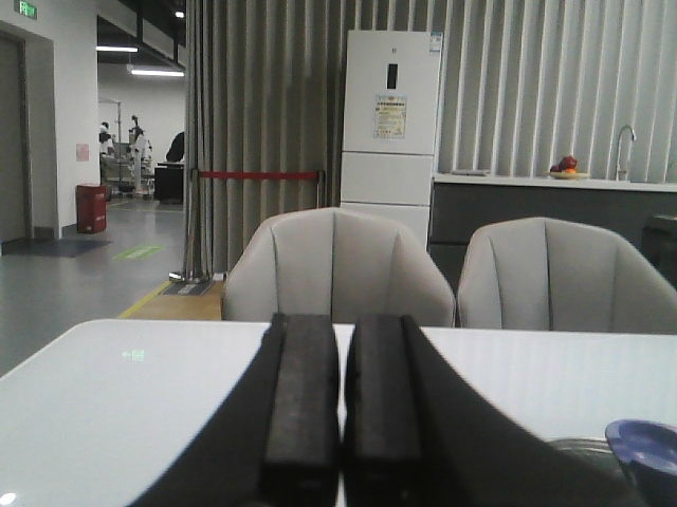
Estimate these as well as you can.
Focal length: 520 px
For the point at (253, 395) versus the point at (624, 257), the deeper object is the point at (624, 257).
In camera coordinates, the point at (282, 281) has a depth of one hundred fourteen centimetres.
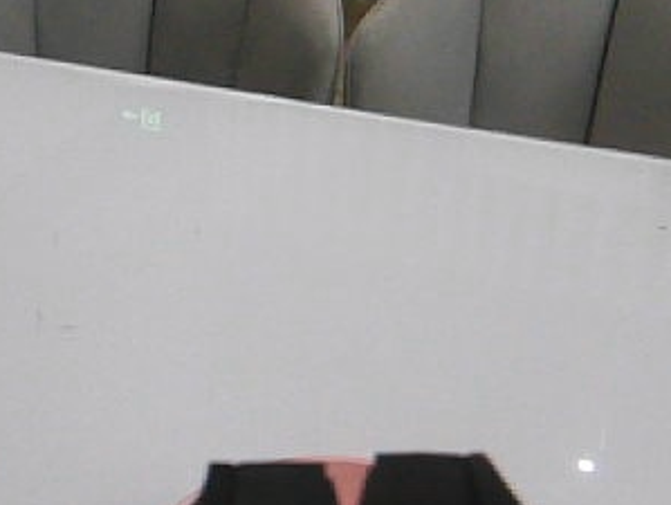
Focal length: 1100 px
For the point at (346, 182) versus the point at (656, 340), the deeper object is the point at (346, 182).
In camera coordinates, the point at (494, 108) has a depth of one hundred sixteen centimetres.
